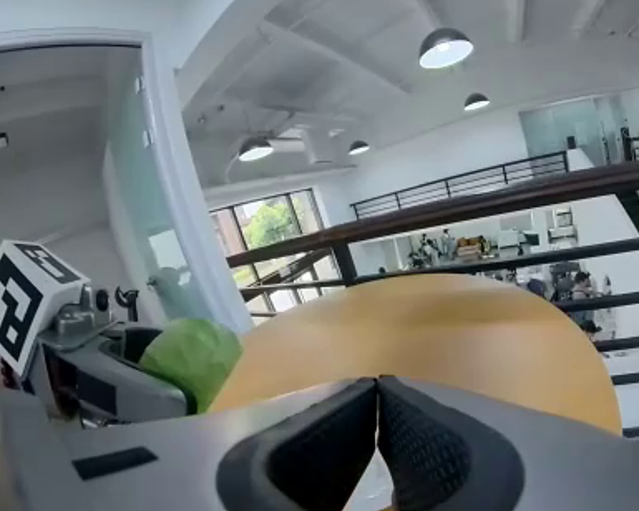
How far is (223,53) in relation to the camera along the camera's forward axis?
1267 millimetres

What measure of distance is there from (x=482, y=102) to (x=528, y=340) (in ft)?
18.03

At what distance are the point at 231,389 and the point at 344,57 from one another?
15.017ft

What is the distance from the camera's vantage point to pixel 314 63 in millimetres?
3694

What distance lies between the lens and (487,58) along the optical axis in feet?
12.83

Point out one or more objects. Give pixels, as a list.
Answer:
- cabbage (190, 354)

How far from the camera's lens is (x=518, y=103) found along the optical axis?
3950 millimetres

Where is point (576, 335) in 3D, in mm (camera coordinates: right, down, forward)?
(418, 143, 269)

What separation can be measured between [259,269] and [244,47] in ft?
14.03

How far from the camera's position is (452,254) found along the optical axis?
19.071ft

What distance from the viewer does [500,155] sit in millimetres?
4718

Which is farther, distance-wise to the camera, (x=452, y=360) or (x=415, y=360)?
(x=415, y=360)

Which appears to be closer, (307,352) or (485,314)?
(485,314)

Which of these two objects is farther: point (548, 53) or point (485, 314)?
point (548, 53)

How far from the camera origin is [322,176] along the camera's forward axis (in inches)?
258.29

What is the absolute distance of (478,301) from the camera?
1.707ft

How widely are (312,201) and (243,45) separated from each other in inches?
170.81

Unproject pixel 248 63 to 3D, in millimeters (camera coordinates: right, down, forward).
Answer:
(-1126, -2631, 3069)
